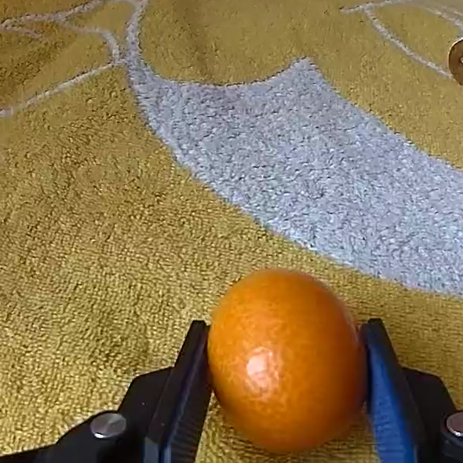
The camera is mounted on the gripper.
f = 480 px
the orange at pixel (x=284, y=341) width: 34 mm
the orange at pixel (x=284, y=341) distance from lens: 99 mm
